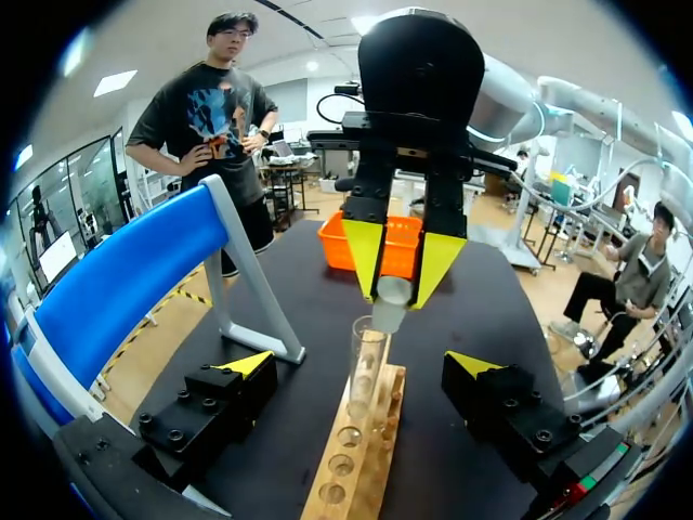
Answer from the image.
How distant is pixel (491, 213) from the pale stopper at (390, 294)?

Around 399.9cm.

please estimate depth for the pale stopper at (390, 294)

Around 10.8cm.

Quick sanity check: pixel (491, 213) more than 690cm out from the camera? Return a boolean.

False

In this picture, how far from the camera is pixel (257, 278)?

Around 24.9cm.

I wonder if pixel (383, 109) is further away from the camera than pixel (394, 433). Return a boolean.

False

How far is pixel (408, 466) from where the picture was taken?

Around 19.7cm.

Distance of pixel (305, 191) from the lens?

Around 380.7cm.

